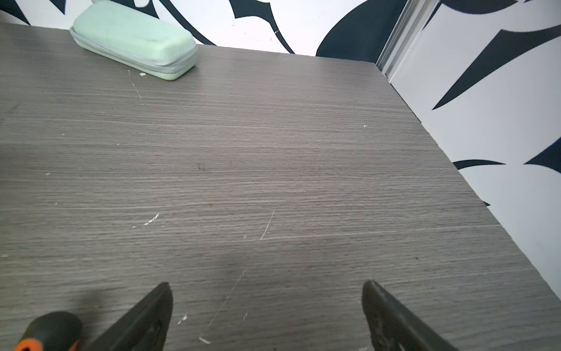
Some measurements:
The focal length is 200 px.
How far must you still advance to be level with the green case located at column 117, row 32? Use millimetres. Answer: 234
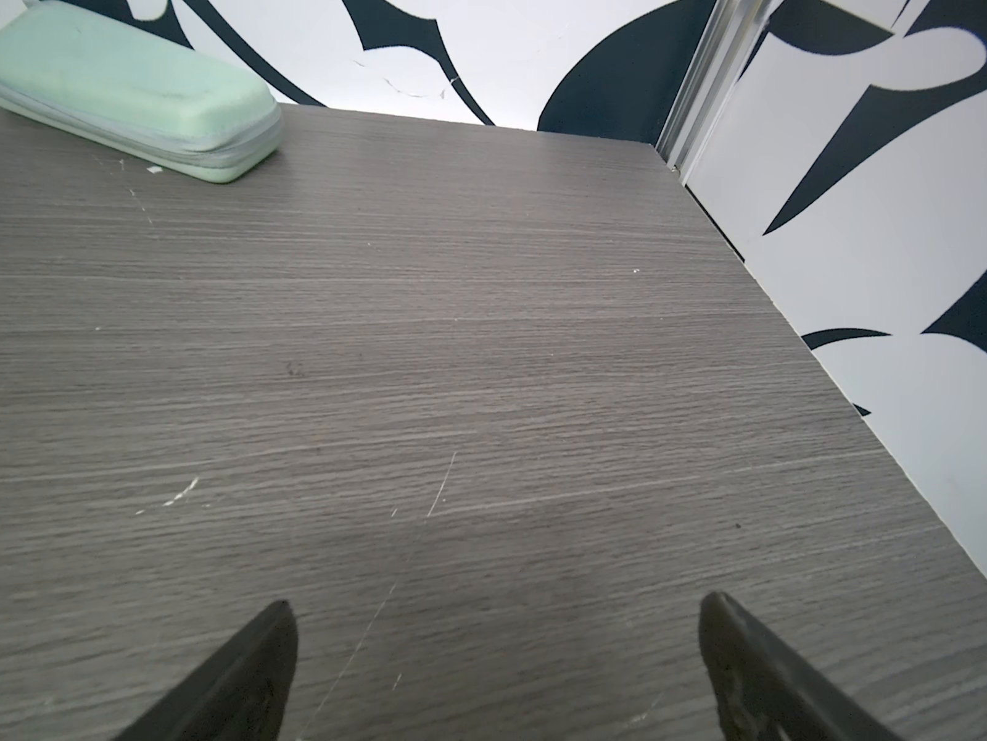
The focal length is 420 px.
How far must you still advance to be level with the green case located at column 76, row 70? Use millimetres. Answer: 218
